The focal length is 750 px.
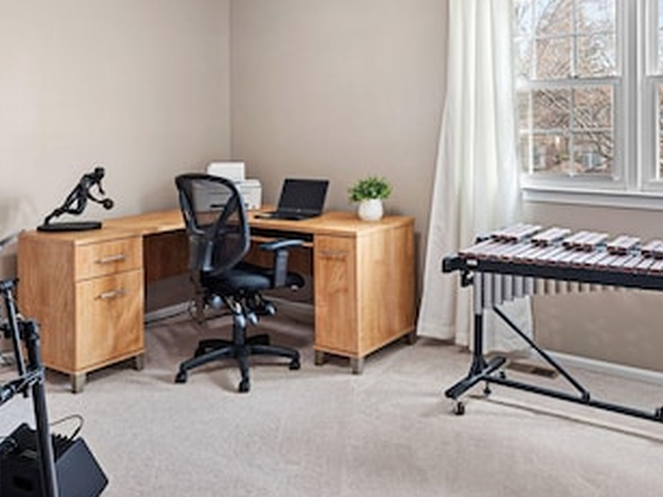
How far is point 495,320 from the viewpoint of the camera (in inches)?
162

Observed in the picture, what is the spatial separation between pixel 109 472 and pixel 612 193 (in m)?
2.68

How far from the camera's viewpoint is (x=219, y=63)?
17.4 ft

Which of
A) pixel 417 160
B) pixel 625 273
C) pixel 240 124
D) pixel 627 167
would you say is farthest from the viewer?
pixel 240 124

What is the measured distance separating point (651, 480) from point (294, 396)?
66.0 inches

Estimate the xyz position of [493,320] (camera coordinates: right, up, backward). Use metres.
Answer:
(0.90, -0.39, -4.13)

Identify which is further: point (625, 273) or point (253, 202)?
point (253, 202)

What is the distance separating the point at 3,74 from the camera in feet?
13.5

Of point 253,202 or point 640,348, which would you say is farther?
point 253,202

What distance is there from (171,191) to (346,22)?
1.63 metres

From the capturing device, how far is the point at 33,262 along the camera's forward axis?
404 cm

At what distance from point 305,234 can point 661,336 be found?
6.75 ft

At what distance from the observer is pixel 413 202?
4560 millimetres

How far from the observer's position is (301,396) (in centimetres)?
376

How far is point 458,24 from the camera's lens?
4063mm

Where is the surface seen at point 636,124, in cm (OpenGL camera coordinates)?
(157, 64, -370)

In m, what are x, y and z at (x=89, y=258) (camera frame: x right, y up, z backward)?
(-1.21, -0.04, -3.88)

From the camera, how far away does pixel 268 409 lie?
3610mm

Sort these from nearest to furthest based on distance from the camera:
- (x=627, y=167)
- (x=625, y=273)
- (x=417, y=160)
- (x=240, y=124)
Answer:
(x=625, y=273) < (x=627, y=167) < (x=417, y=160) < (x=240, y=124)

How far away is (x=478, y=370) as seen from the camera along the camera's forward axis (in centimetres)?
363

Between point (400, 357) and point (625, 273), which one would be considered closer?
point (625, 273)

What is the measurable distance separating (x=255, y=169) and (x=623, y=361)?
2.77 m

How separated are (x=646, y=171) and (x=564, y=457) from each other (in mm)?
1552
